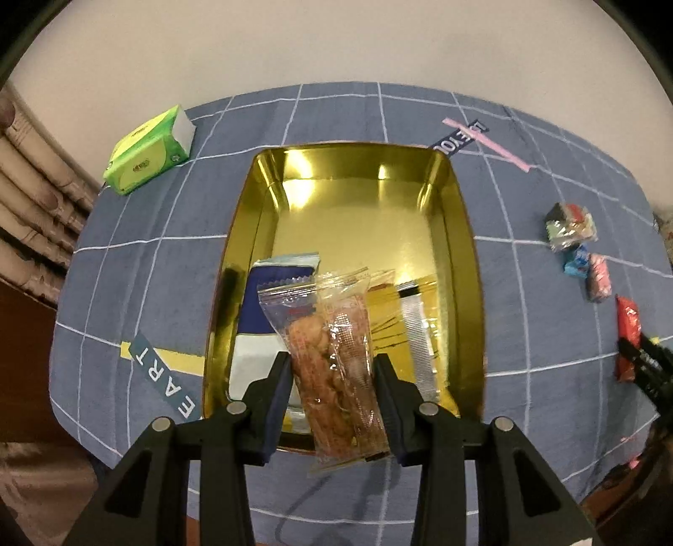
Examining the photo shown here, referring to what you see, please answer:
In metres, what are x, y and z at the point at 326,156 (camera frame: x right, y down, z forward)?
(-0.005, -0.124, 0.215)

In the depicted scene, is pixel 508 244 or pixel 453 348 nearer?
pixel 453 348

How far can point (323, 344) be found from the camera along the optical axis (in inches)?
4.50

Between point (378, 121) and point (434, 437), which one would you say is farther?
point (378, 121)

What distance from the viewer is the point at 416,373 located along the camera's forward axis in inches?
5.50

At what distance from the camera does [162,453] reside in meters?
0.05

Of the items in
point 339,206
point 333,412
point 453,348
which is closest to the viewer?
point 333,412

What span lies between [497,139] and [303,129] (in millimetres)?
268

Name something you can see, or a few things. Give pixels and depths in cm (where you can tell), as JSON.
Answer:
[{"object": "open gold tin", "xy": [459, 235], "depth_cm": 18.4}, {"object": "green tissue pack", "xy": [147, 151], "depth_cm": 24.2}, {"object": "blue-and-white packet", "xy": [257, 313]}]

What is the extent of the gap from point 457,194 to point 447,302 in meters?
0.09

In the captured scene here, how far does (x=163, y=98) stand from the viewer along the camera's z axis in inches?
12.48

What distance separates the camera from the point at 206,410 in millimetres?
139

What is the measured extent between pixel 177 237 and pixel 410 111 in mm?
339

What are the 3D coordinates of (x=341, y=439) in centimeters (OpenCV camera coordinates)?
(0.4, 6.8, 10.4)

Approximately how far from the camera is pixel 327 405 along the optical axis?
107 mm

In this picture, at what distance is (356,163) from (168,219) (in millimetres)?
220

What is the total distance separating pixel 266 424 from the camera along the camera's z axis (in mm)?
72

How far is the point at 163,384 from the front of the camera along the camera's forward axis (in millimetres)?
191
